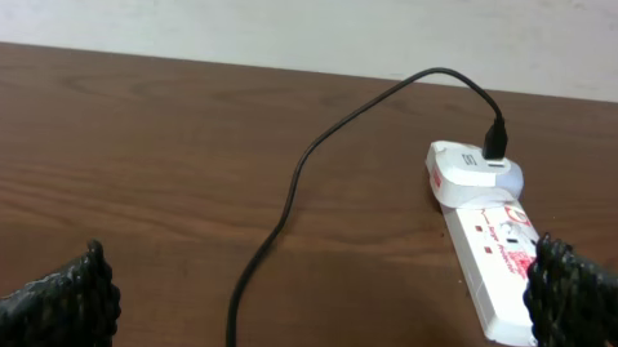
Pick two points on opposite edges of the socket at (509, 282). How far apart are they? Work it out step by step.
Actual size ≈ 10.3 cm
Endpoints: (485, 209), (530, 346)
Size in the image = √((530 − 485)² + (346 − 209)²) = 144 px
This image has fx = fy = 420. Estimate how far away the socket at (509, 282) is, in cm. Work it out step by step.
Depth = focal length × actual size / size in the image = 420 × 10.3 / 144 = 30.0 cm
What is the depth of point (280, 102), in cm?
52.4
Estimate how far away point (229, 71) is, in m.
0.59
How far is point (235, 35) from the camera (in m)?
0.59
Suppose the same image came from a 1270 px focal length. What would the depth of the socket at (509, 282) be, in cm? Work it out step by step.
Depth = focal length × actual size / size in the image = 1270 × 10.3 / 144 = 90.8 cm
